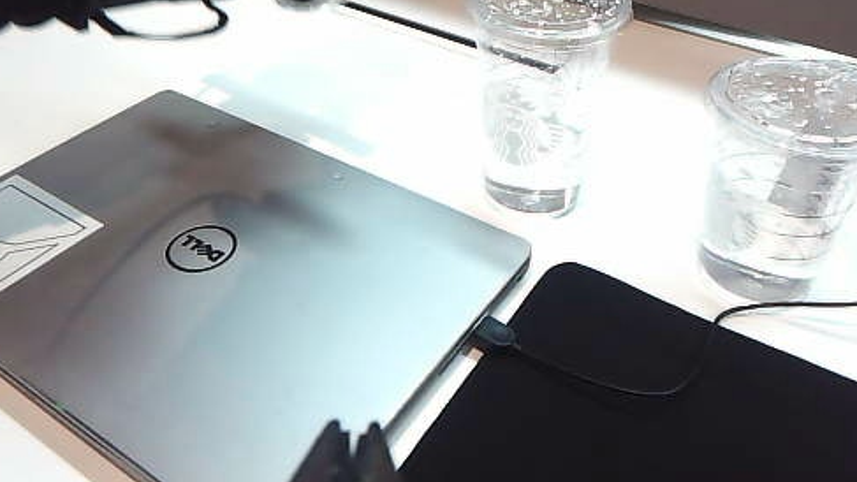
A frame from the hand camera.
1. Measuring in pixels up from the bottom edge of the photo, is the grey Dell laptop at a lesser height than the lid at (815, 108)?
Yes
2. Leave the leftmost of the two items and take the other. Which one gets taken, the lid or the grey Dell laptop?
The lid
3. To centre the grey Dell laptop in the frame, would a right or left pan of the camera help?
Left
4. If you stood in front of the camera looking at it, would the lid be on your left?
Yes
